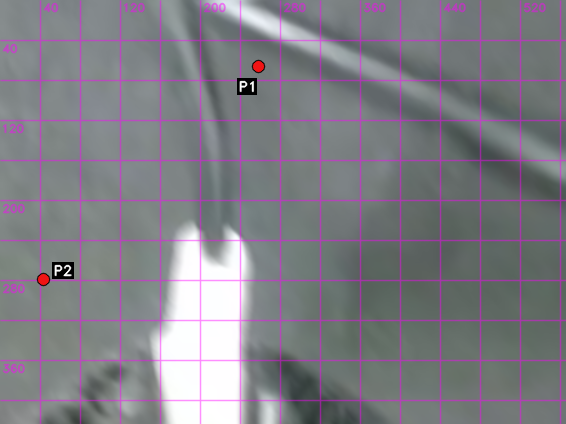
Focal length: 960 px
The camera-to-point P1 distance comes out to 16 centimetres.
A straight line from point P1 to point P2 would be 5 centimetres long.
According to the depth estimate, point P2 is 17 centimetres from the camera.
